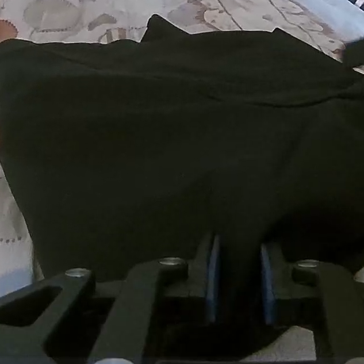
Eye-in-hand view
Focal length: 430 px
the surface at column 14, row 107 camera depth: 267 mm
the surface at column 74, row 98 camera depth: 265 mm
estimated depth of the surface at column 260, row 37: 354 mm
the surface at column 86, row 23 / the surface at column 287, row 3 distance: 241 mm
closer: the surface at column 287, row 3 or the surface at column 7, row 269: the surface at column 7, row 269
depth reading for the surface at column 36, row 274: 236 mm
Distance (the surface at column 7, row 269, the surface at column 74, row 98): 114 mm
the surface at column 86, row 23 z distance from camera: 476 mm
